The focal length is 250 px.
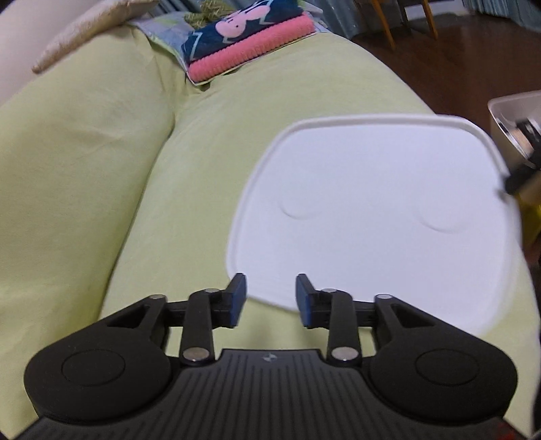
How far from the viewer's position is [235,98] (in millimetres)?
563

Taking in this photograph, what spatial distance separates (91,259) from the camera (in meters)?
0.381

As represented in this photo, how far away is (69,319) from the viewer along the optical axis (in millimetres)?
303

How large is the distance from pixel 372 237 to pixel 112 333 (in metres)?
0.201

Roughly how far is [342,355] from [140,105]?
0.753m

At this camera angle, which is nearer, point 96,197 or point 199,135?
point 96,197

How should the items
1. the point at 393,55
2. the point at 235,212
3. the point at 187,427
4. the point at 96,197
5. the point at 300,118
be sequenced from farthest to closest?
the point at 393,55, the point at 96,197, the point at 300,118, the point at 235,212, the point at 187,427

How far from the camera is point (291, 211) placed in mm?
263

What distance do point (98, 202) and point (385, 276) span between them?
1.624 ft

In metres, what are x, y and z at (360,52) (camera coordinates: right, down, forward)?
(0.204, -0.385, 0.461)

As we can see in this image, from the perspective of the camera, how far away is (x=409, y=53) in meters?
1.104

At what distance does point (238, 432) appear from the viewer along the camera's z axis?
0.116ft

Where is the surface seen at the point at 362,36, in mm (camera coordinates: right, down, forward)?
(703, -1420, 1484)

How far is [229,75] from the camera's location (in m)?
0.782

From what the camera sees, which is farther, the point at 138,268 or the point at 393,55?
the point at 393,55

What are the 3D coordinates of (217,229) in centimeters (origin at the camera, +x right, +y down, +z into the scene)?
(-6.7, 1.0, 31.3)

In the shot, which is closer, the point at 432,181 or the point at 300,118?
the point at 432,181

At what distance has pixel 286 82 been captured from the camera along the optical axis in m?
0.470

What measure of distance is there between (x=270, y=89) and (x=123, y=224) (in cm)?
41.6

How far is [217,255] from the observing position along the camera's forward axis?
289mm

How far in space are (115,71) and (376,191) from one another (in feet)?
2.413

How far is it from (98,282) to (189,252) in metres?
0.240

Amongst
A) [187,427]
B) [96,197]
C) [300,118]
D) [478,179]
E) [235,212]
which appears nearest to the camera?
[187,427]
